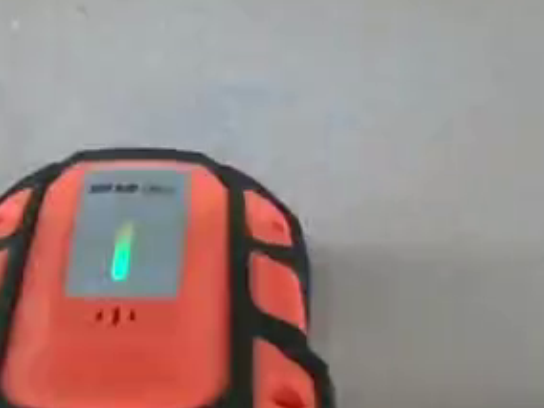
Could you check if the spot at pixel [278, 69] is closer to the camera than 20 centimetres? no
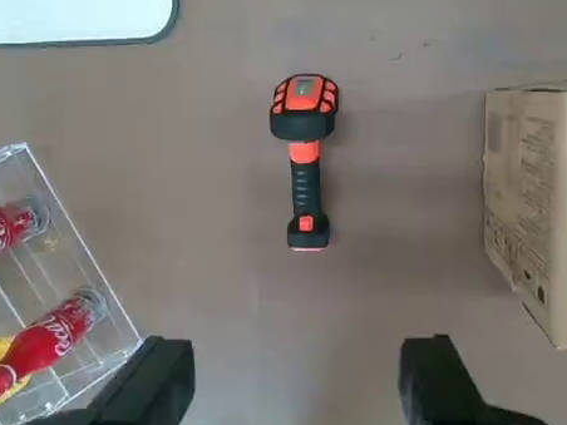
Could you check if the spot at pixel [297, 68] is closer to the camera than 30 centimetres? no
